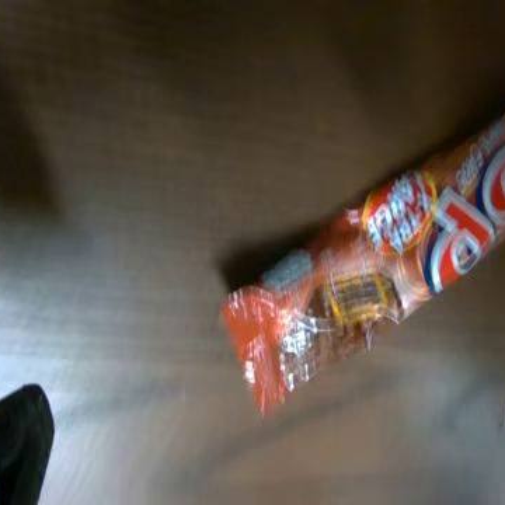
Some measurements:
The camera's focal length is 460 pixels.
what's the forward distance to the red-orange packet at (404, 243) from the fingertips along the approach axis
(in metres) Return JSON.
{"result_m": 0.082}
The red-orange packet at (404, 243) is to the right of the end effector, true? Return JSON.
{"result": true}
